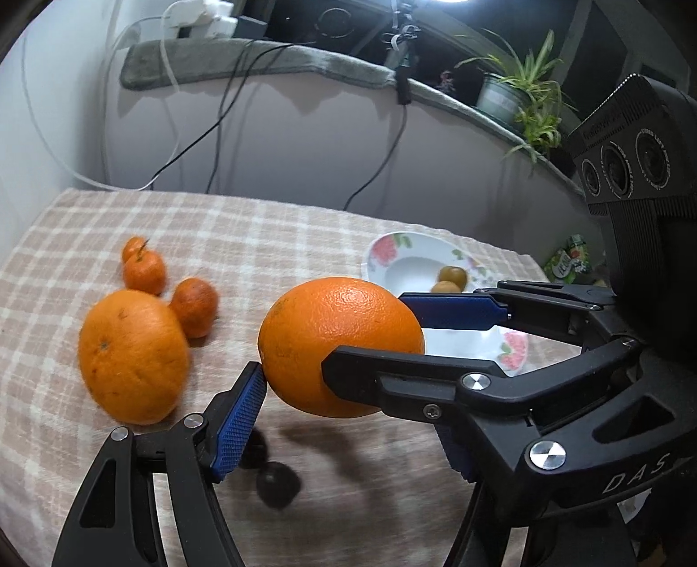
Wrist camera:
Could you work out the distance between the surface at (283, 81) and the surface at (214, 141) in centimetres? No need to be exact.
14cm.
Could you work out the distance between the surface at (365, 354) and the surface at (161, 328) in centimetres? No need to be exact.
10cm.
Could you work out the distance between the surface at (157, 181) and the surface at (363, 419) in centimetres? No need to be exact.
49cm.
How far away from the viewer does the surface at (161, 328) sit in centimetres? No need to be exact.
11cm.
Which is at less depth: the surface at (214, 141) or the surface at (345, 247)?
The surface at (345, 247).
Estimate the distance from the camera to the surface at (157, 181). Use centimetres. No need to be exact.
38cm.
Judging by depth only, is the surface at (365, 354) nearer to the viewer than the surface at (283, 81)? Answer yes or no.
Yes.
